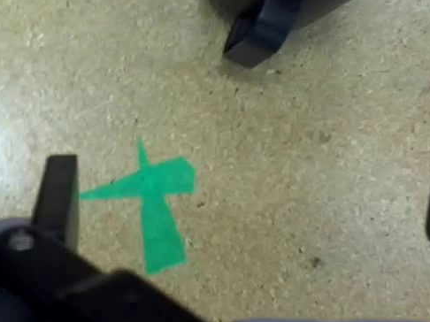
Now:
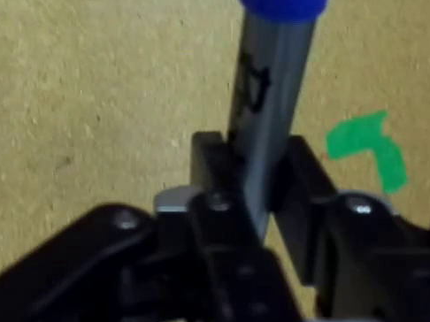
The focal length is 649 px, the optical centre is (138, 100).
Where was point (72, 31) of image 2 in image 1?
out of view
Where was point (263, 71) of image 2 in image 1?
moved
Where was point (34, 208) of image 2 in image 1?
[396, 127]
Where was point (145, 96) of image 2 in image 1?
out of view
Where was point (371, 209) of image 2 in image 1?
on the gripper
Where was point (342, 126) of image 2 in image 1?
out of view
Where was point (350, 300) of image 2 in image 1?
on the gripper
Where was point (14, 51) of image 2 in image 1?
out of view
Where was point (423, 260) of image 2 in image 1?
on the gripper
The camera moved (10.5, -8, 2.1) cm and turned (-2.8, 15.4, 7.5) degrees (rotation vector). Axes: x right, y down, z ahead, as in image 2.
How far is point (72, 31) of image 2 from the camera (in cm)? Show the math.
Same point in image 1: out of view, so can't triangulate
Depth by eye ~ 39.8 cm
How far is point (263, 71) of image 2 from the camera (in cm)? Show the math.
Same point in image 1: it moved, so can't triangulate
Depth by eye ~ 14.0 cm
